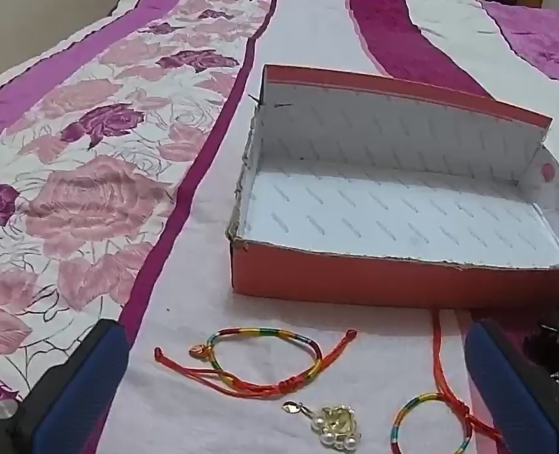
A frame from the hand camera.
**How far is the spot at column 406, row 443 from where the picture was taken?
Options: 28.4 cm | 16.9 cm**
16.9 cm

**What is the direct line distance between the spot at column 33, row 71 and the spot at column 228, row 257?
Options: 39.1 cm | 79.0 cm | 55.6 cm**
55.6 cm

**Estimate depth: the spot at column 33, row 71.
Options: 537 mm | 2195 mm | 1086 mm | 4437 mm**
537 mm

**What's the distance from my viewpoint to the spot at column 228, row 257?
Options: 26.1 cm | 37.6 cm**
26.1 cm

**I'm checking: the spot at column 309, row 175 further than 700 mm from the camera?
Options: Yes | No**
No

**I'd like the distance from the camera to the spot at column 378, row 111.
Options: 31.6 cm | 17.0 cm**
31.6 cm

